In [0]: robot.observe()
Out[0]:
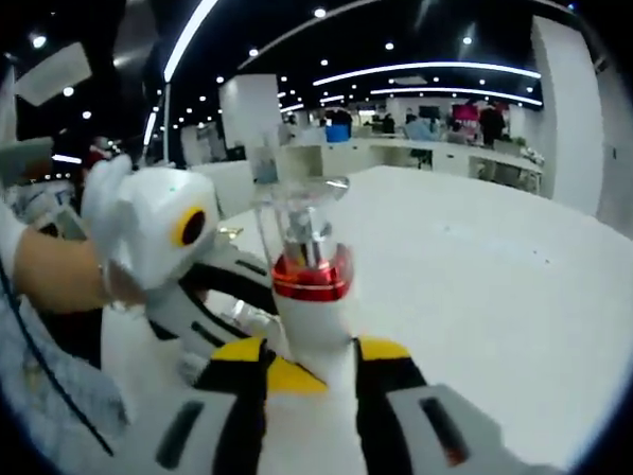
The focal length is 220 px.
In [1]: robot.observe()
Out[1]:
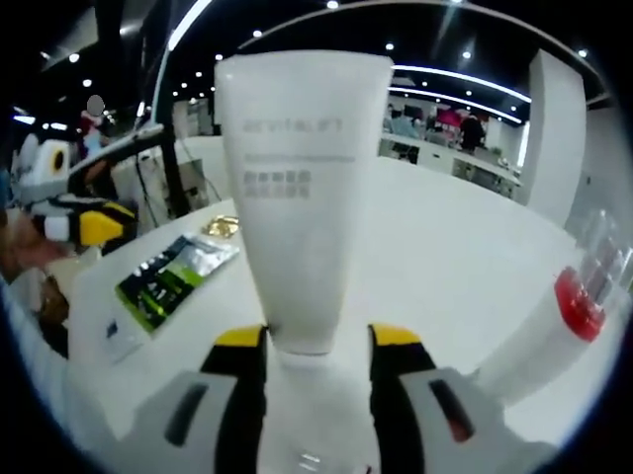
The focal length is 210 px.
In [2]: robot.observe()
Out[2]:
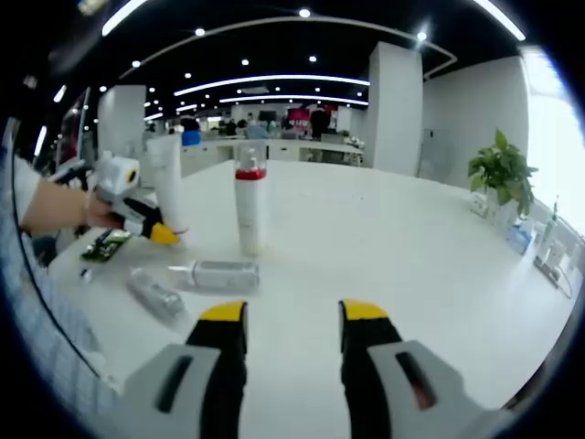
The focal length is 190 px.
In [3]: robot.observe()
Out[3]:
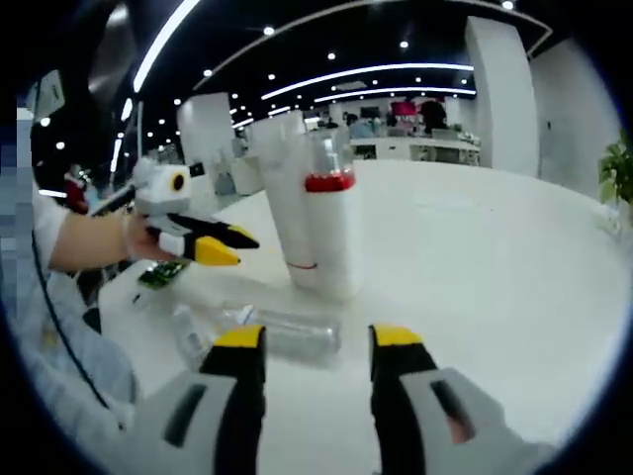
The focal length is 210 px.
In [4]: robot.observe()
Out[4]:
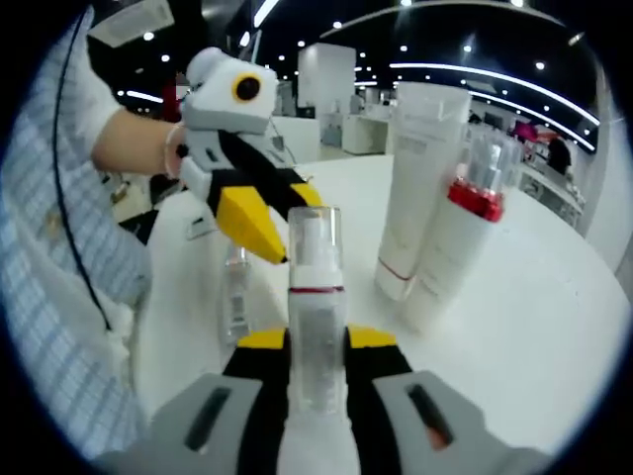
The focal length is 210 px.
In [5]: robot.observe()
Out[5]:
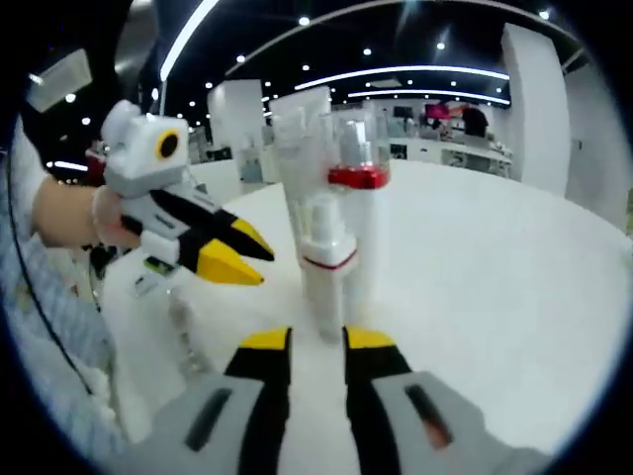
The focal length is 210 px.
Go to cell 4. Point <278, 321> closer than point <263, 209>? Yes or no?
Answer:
No.
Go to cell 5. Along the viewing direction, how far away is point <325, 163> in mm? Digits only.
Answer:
133
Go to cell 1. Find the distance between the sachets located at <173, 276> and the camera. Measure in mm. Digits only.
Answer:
205
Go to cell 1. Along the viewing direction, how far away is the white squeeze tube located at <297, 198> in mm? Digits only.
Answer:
61
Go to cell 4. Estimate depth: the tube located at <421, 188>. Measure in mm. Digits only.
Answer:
118
